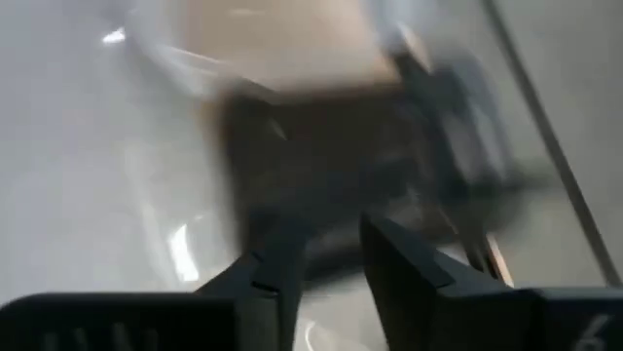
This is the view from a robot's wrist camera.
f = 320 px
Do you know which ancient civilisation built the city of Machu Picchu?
Machu Picchu was built by the Inca civilisation.
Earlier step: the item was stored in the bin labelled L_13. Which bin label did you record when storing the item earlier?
L_13
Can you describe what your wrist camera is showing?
A blurry view of a dark object with a tan area above it on a shiny pale surface, with black gripper fingers at the bottom.
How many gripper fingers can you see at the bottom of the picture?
Two
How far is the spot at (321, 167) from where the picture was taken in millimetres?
326 mm.
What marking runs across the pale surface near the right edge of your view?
A thin, dark, straight line runs diagonally across it.
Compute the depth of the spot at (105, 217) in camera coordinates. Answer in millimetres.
300 mm.
